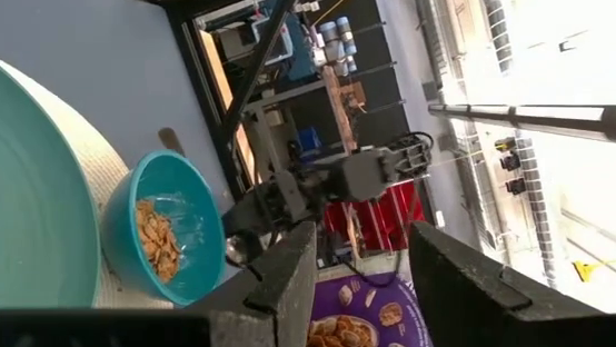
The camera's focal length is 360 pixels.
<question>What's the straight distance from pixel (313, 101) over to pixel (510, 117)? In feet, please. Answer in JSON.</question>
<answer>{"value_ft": 5.9}</answer>
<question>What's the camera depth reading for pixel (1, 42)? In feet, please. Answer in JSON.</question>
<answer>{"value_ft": 1.0}</answer>
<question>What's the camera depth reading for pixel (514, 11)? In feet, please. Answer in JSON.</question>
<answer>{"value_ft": 11.0}</answer>
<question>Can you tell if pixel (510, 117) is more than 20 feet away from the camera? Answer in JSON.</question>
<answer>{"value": false}</answer>
